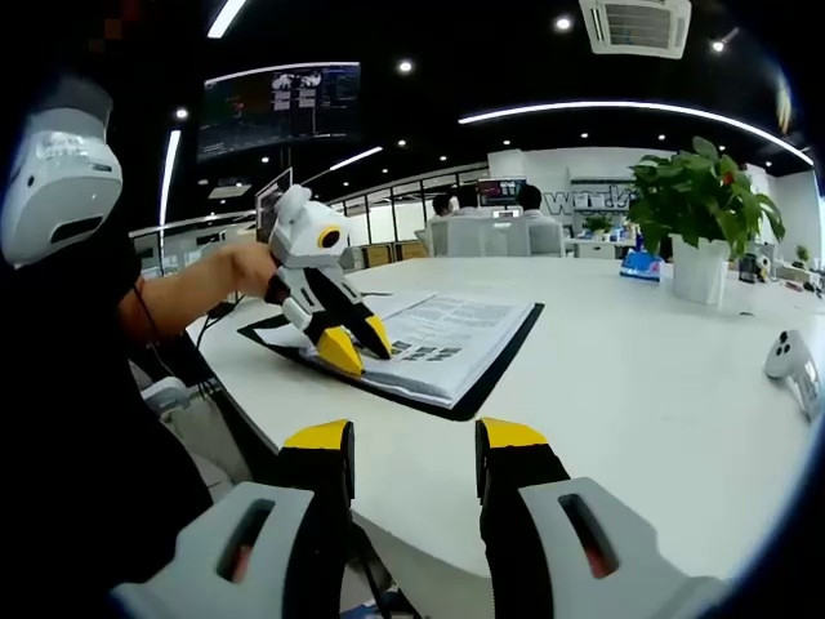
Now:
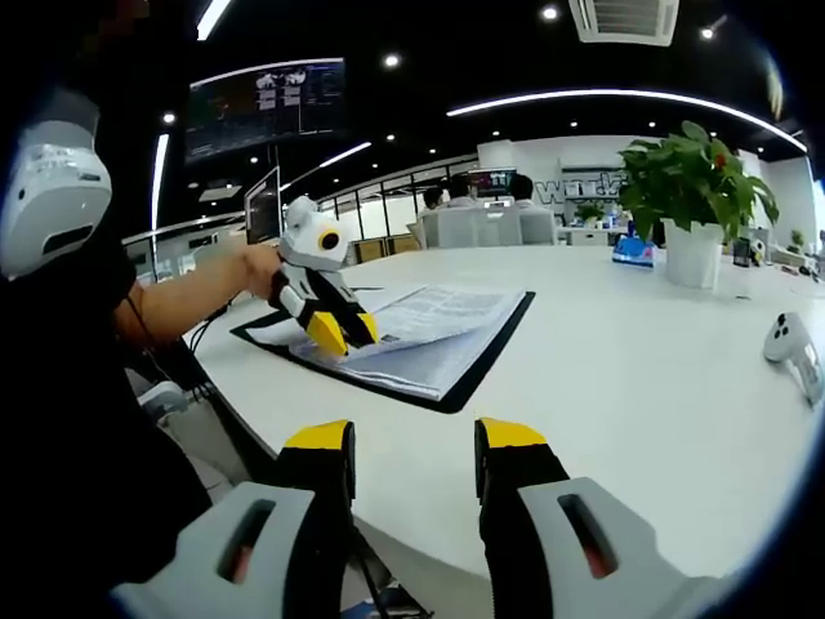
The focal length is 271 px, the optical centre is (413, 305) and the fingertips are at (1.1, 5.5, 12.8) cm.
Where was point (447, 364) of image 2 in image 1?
[458, 372]
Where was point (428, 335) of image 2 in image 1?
[439, 344]
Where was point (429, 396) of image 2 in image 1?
[441, 404]
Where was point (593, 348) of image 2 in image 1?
[600, 362]
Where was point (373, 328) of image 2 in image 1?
[382, 334]
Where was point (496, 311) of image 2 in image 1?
[506, 322]
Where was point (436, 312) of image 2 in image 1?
[446, 321]
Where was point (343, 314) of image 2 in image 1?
[351, 318]
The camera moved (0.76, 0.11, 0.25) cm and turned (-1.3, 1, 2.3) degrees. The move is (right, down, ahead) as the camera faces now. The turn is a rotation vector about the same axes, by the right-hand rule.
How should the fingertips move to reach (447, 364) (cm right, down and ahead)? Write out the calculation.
Same point in image 1: (458, 372)
Lens distortion: small
Without the rotation = (458, 372) rotated by (1.3, -1, -2.3) degrees = (455, 364)
Parallax in x = 455 - 447 = 8 px, too small to triangulate
Estimated depth ≈ 23.0 cm
Right of the camera = (x - centre x) * depth / focal length = (447 - 413) * 23.0 / 271 = 2.9 cm
Down from the camera = (y - centre y) * depth / focal length = (364 - 305) * 23.0 / 271 = 5.0 cm
From the fingertips = (right, down, depth) - fingertips = (2.9, 5.0, 23.0) - (1.1, 5.5, 12.8) = (1.8, -0.5, 10.2) cm
Between the fingers? no
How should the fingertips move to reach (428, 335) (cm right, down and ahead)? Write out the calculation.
Same point in image 1: (439, 344)
Lens distortion: small
Without the rotation = (439, 344) rotated by (1.3, -1, -2.3) degrees = (436, 337)
Parallax in x = 436 - 428 = 8 px, too small to triangulate
Estimated depth ≈ 29.2 cm
Right of the camera = (x - centre x) * depth / focal length = (428 - 413) * 29.2 / 271 = 1.6 cm
Down from the camera = (y - centre y) * depth / focal length = (335 - 305) * 29.2 / 271 = 3.2 cm
From the fingertips = (right, down, depth) - fingertips = (1.6, 3.2, 29.2) - (1.1, 5.5, 12.8) = (0.5, -2.3, 16.4) cm
Between the fingers? no
